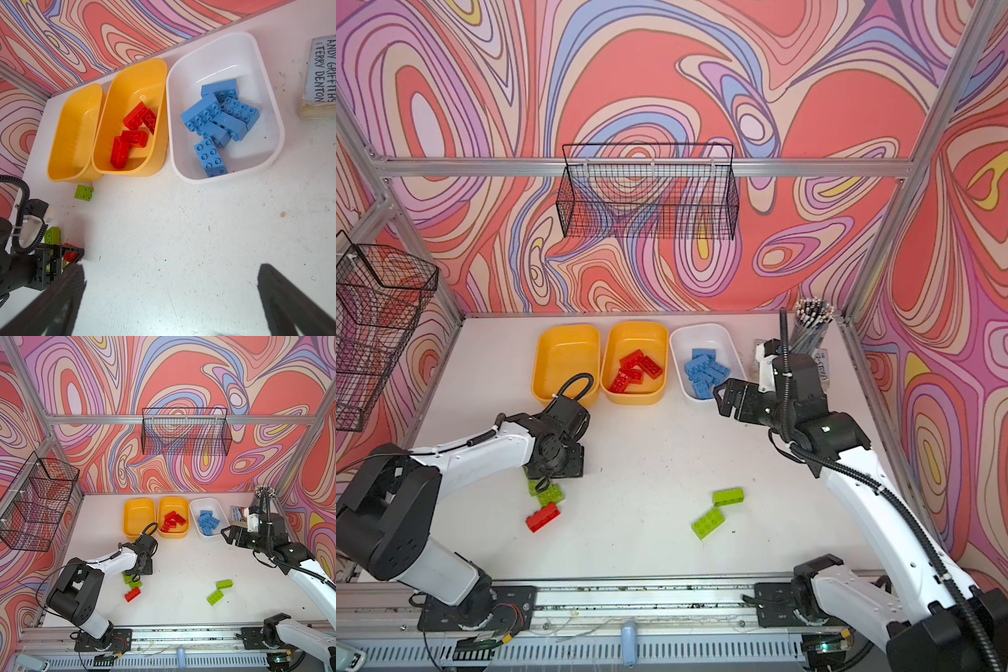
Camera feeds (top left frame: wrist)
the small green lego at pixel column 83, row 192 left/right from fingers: left by 20 centimeters
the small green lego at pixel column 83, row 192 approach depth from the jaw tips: 32 centimeters
